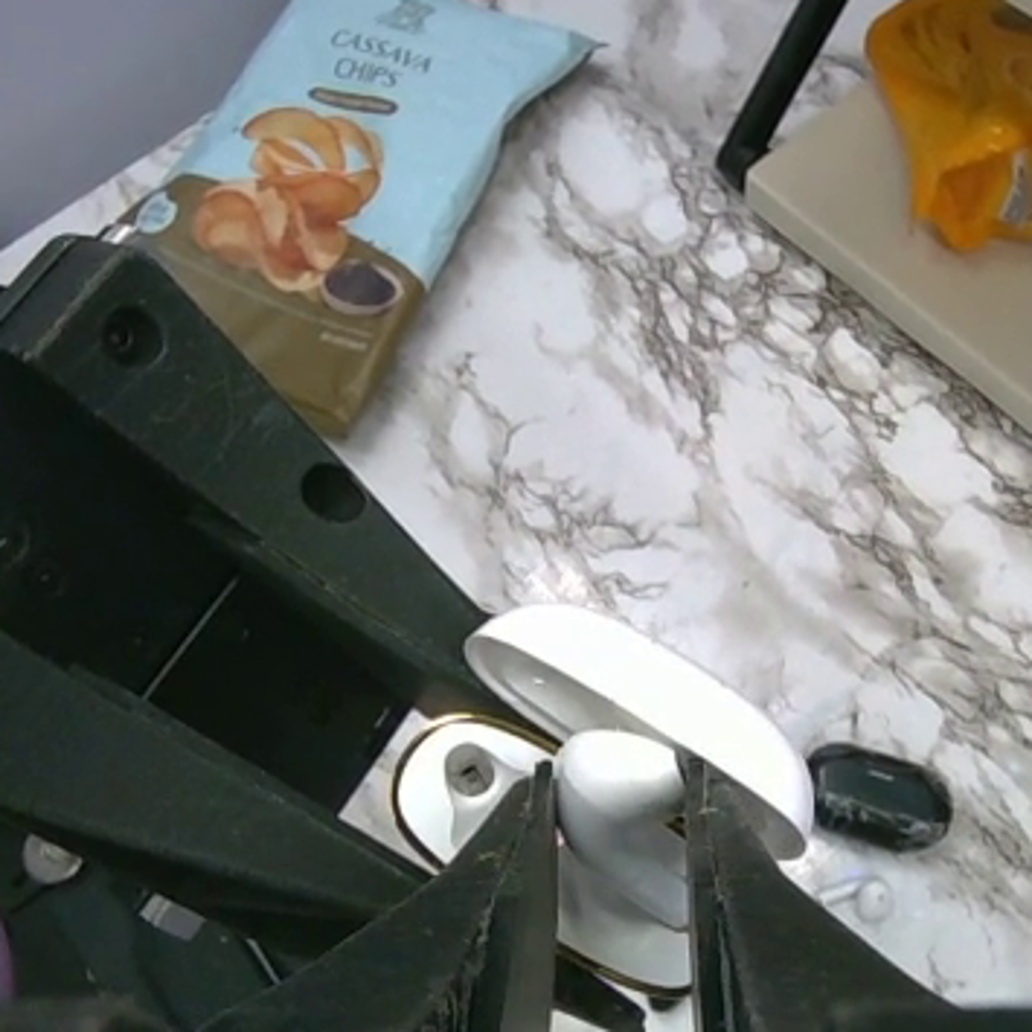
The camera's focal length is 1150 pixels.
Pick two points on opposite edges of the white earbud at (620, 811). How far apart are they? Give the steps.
True size: about 2.3 cm
Edges: (619, 733), (623, 893)
Apparent size = sqrt((623 - 619)^2 + (893 - 733)^2) = 160 px
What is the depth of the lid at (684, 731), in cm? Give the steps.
True size: about 4.9 cm
Edges: (486, 623), (812, 802)
Apparent size = sqrt((812 - 486)^2 + (802 - 623)^2) = 372 px
Distance = focal length * true size / apparent size = 1150 * 4.9 / 372 = 15.1 cm
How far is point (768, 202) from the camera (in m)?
0.590
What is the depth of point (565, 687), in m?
0.152
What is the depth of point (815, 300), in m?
0.595
